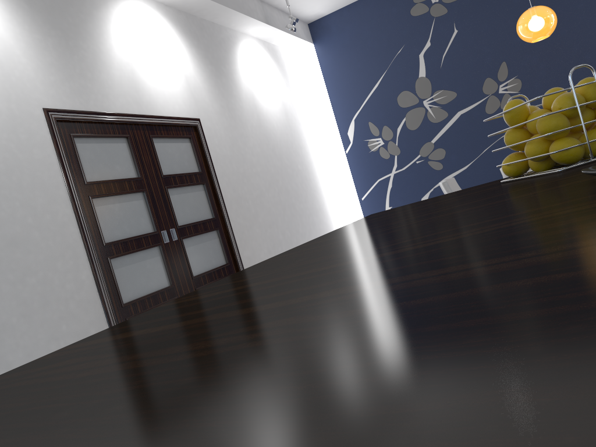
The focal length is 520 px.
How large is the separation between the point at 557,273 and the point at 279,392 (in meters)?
0.15

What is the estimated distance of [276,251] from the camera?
5694 millimetres

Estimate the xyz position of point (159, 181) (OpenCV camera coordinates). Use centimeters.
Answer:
(-116, -35, 431)

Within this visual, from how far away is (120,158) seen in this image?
401 cm

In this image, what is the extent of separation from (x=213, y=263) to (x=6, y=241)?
77.3 inches

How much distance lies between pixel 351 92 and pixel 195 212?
3.66m

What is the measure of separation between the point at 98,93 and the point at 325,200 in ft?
12.7

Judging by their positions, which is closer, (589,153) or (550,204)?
(550,204)

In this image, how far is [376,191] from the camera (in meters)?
7.43

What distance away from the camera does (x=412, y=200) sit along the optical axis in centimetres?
723

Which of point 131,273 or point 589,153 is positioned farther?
point 131,273

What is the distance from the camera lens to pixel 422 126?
703cm

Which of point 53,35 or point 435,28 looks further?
point 435,28

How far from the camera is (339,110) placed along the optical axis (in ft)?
24.6

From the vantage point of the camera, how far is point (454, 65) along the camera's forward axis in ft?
22.1

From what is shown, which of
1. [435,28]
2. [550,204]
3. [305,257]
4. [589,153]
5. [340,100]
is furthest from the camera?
[340,100]

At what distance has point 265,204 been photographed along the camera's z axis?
5.74m

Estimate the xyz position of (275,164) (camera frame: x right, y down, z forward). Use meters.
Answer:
(-0.27, -0.71, 6.17)

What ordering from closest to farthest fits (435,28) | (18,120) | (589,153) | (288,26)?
(589,153) → (18,120) → (288,26) → (435,28)

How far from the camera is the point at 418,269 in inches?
14.6

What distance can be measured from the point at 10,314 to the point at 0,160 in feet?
3.01

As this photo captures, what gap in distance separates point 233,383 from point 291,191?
6.17 m

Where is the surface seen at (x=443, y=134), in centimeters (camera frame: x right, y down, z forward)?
(195, -119, 693)
